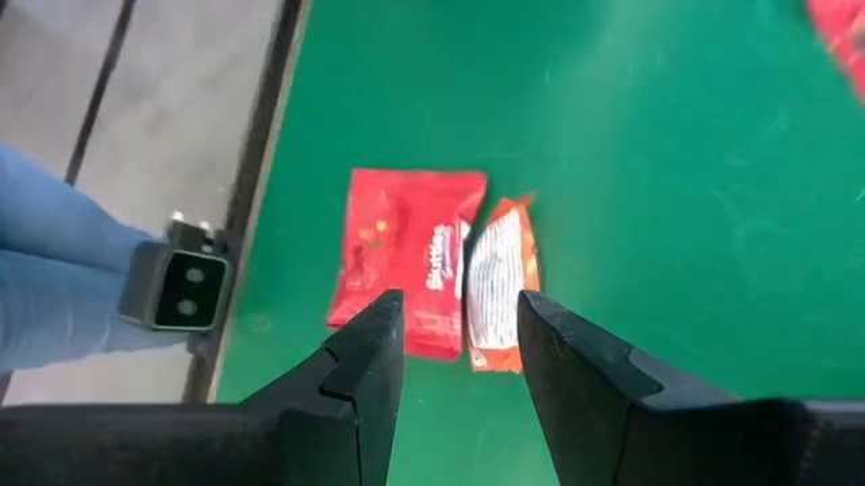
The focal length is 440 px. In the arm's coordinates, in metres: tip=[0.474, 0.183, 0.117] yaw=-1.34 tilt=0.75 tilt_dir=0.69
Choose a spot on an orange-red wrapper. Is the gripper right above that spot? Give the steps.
Orange-red wrapper: pixel (493, 285)
Going straight down, the gripper lands at: (541, 343)
Offset right in the image ≈ -0.016 m
Offset up in the image ≈ 0.024 m
Image right, in the arm's axes = (cos(yaw), sin(yaw)) = (cos(-1.34), sin(-1.34)) = (0.229, -0.973)
Image up, in the arm's axes = (-sin(yaw), cos(yaw)) = (0.973, 0.229)
Move = offset right × image right + offset up × image up = -0.016 × (0.229, -0.973) + 0.024 × (0.973, 0.229) = (0.020, 0.021) m
Goal = tip + move = (0.474, 0.183) + (0.020, 0.021) = (0.494, 0.204) m
Distance to move = √(0.020² + 0.021²) = 0.029 m
Lined up (within 0.02 m)? 0.029 ≥ 0.02, so no
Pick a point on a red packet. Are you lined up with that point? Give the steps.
Red packet: pixel (403, 261)
Going straight down, the gripper lands at: (541, 343)
Offset right in the image ≈ -0.061 m
Offset up in the image ≈ 0.040 m
Image right, in the arm's axes = (cos(yaw), sin(yaw)) = (cos(-1.34), sin(-1.34)) = (0.229, -0.973)
Image up, in the arm's axes = (-sin(yaw), cos(yaw)) = (0.973, 0.229)
Move = offset right × image right + offset up × image up = -0.061 × (0.229, -0.973) + 0.040 × (0.973, 0.229) = (0.025, 0.069) m
Goal = tip + move = (0.474, 0.183) + (0.025, 0.069) = (0.499, 0.252) m
Distance to move = √(0.025² + 0.069²) = 0.073 m
Lined up (within 0.02 m)? 0.073 ≥ 0.02, so no
